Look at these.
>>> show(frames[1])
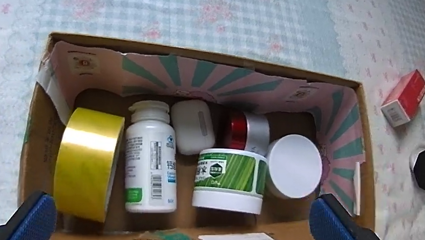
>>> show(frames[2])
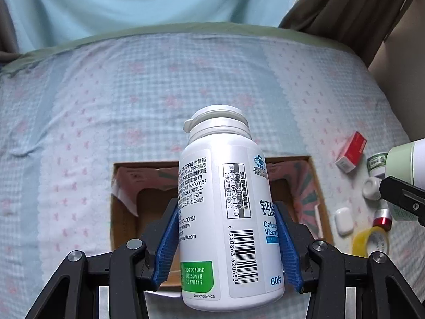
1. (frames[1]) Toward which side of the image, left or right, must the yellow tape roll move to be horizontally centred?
right
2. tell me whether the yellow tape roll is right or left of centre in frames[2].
right
